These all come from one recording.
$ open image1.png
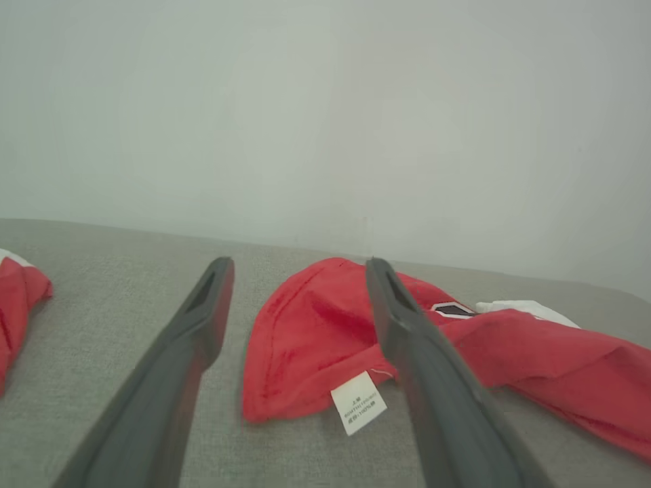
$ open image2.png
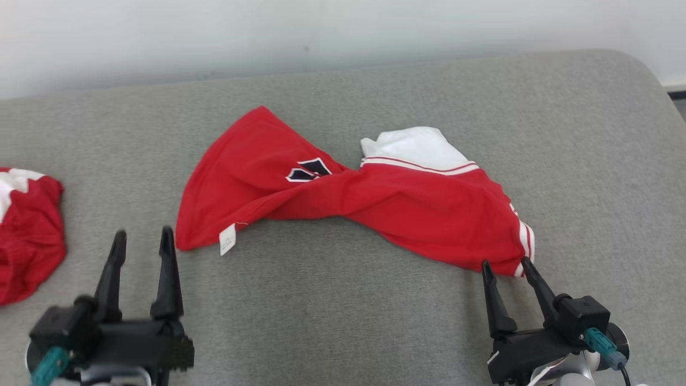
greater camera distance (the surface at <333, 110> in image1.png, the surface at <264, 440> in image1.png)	surface at <333, 110> in image1.png
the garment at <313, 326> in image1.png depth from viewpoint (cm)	27
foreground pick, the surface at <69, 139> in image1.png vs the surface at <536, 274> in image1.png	surface at <69, 139> in image1.png
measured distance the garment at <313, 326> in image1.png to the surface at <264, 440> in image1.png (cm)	10
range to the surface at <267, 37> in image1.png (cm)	48
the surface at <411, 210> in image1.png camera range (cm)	65
